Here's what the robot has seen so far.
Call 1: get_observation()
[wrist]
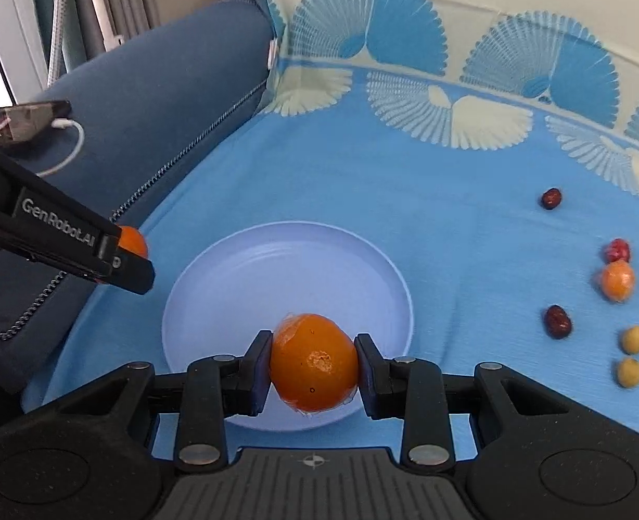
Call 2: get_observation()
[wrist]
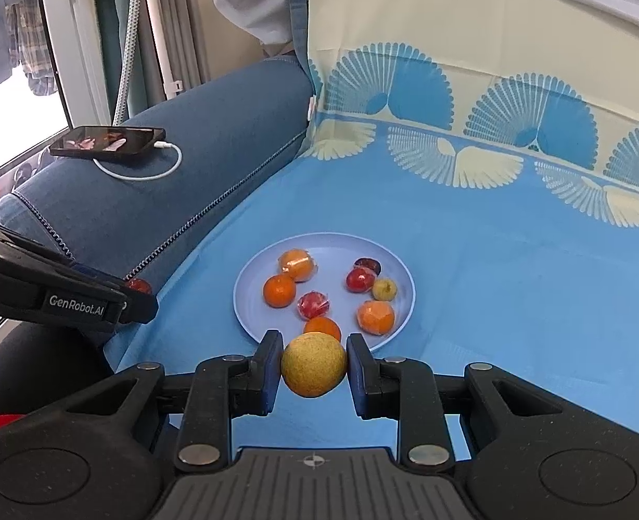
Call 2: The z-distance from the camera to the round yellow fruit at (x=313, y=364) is 124 millimeters.
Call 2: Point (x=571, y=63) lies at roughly 534 millimeters from the camera.
